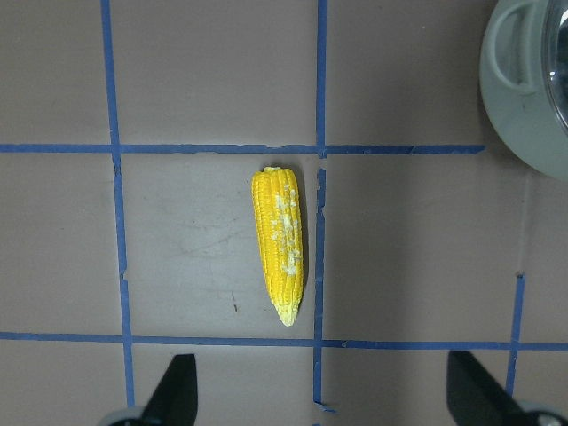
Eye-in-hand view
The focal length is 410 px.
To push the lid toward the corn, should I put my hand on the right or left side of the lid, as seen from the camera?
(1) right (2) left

1

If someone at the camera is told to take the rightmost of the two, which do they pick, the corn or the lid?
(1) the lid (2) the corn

1

